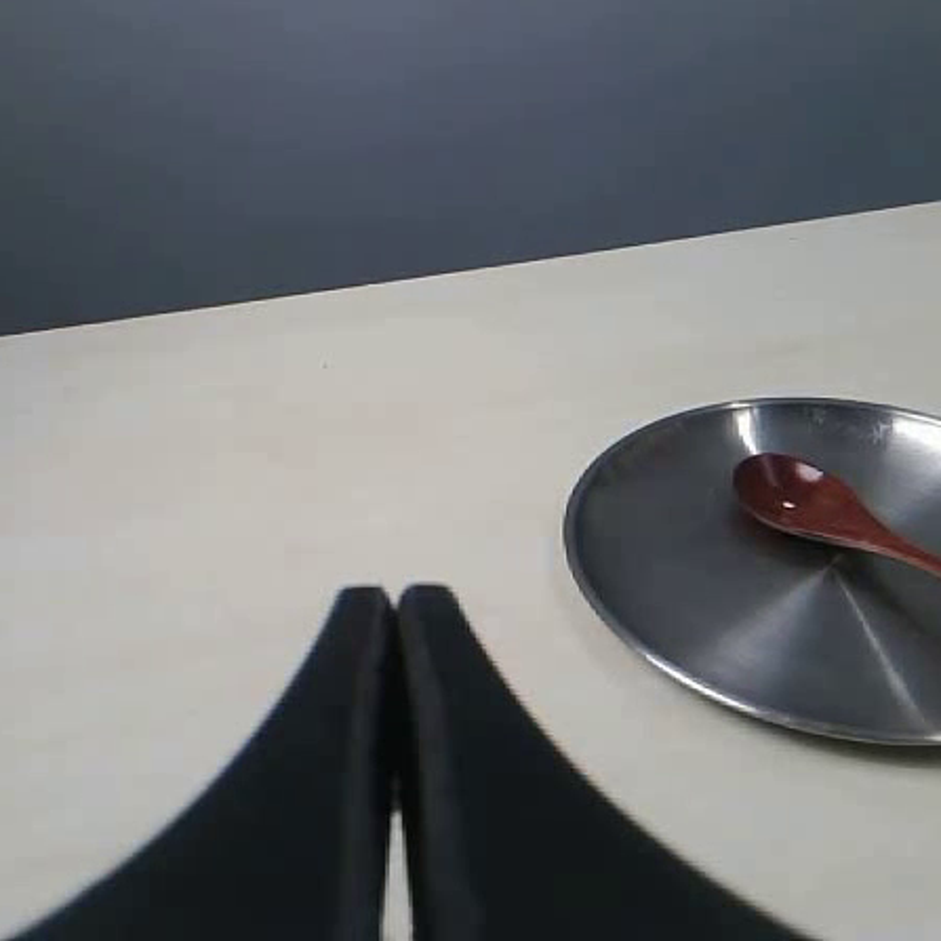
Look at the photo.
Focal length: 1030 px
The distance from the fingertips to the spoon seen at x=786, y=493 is 347 millimeters.
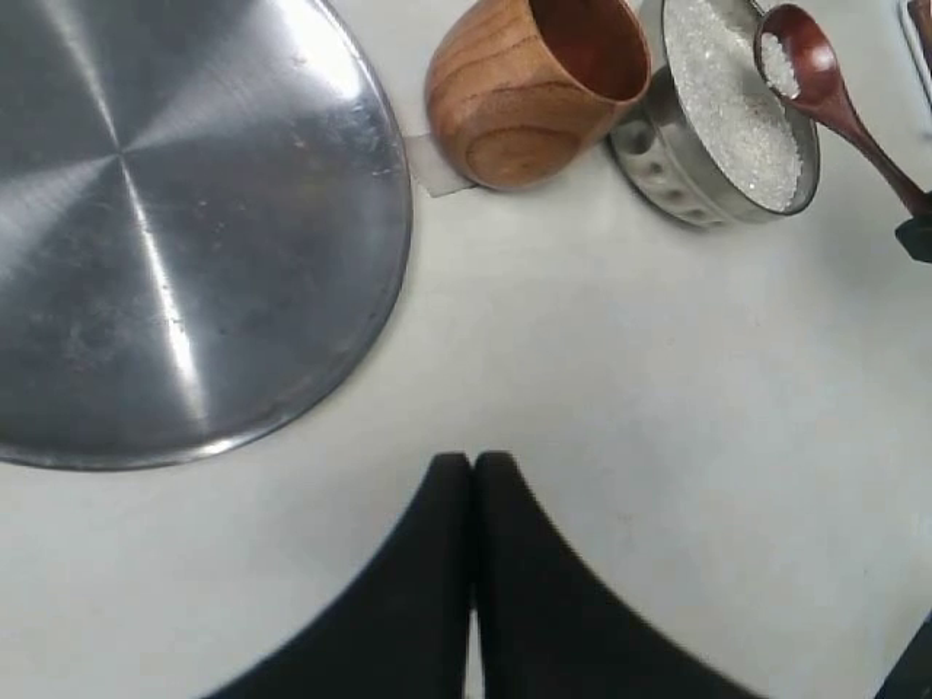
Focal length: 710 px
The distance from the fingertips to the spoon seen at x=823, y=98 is 357 millimeters.
